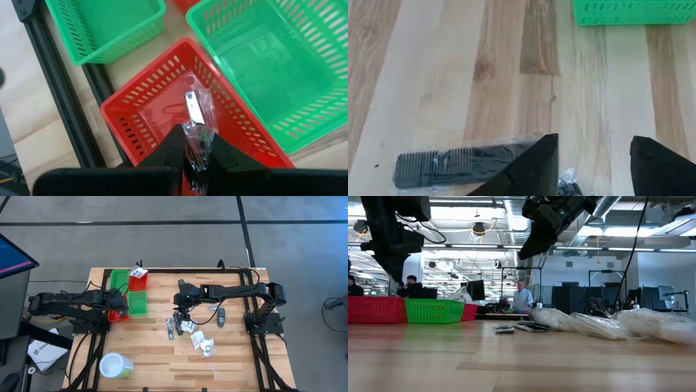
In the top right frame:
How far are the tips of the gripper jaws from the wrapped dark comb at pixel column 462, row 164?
182 mm

